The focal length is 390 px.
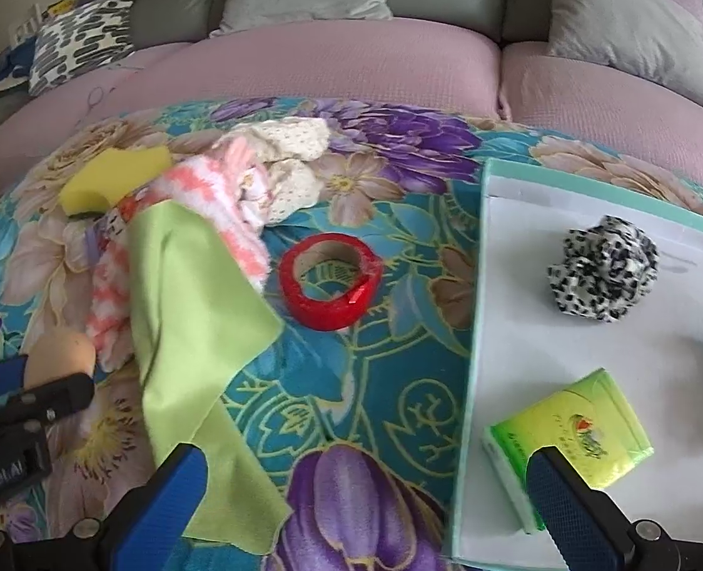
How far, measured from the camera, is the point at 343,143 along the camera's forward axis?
0.308 metres

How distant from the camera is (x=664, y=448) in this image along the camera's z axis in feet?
0.421

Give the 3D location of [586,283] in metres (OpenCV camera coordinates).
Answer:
(0.118, -0.004, 0.169)

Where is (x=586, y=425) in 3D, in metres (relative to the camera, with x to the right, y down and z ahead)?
(0.093, 0.052, 0.123)

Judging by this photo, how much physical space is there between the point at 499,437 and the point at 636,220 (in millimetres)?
204

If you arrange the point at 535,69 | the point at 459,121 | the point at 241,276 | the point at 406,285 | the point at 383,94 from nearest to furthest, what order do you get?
the point at 241,276, the point at 406,285, the point at 459,121, the point at 383,94, the point at 535,69

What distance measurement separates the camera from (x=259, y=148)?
0.825ft

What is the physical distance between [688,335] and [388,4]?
862 mm

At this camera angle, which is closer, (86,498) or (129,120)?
(86,498)

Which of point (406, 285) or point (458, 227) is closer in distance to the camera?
point (406, 285)

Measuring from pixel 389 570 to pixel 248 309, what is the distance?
0.128 m

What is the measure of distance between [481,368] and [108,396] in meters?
0.198

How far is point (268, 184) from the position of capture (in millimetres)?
225

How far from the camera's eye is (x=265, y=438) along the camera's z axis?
0.160 metres

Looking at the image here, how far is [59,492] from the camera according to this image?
137 mm

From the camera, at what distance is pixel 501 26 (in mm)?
707

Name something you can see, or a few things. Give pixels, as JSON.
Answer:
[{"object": "flat white tray", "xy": [478, 370]}]

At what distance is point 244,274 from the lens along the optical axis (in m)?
0.165
